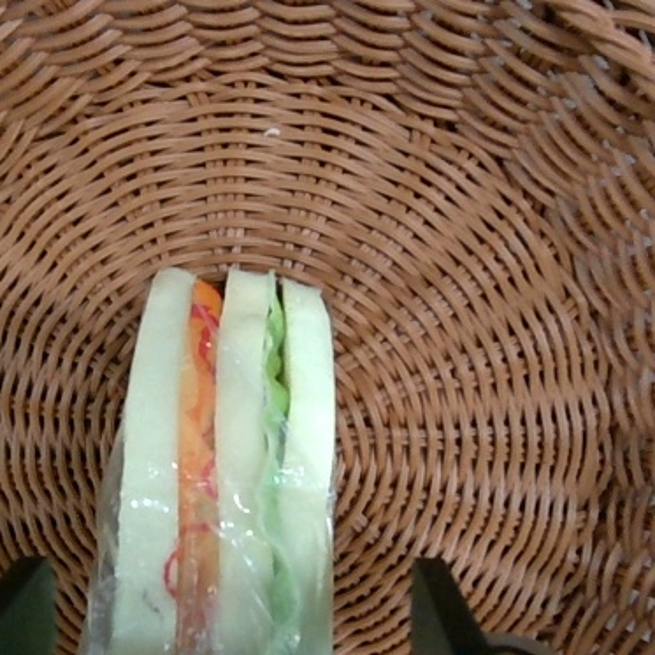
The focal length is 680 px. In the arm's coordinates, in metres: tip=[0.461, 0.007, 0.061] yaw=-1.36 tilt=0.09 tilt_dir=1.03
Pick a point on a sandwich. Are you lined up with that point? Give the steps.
Sandwich: pixel (222, 525)
Where the gripper would land: (236, 576)
Gap right in the picture ≈ -0.001 m
Gap up in the picture ≈ 0.020 m
Picture right, in the arm's axes = (cos(yaw), sin(yaw)) = (cos(-1.36), sin(-1.36)) = (0.209, -0.978)
Picture up, in the arm's axes = (-sin(yaw), cos(yaw)) = (0.978, 0.209)
Move = gap right · picture right + gap up · picture up = -0.001 · (0.209, -0.978) + 0.020 · (0.978, 0.209) = (0.019, 0.005) m
Target = tip + move = (0.461, 0.007) + (0.019, 0.005) = (0.480, 0.012) m
Length of the move = √(0.019² + 0.005²) = 0.01965 m
Lined up (within 0.02 m)? 0.01965 < 0.02, so yes
